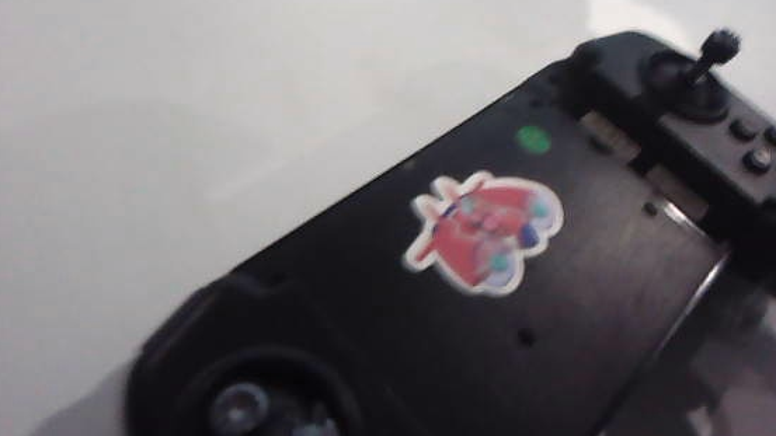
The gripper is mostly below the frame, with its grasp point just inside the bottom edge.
range to the reddish sticker located at (484, 223) from gripper tips (millimetres) ... 88
